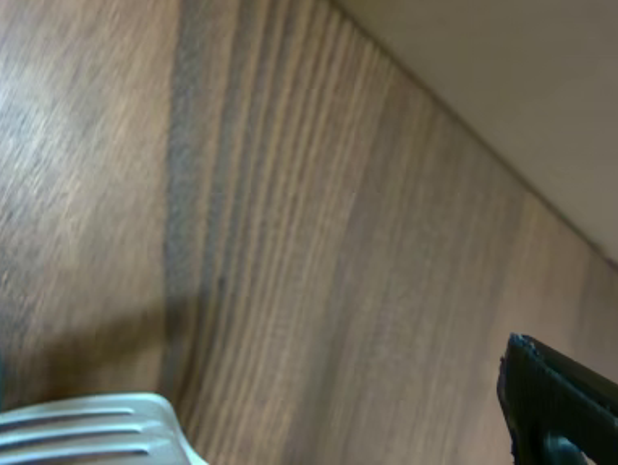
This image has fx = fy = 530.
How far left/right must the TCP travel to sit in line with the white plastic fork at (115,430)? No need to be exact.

3 centimetres left

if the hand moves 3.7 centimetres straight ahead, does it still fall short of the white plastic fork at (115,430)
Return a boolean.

false

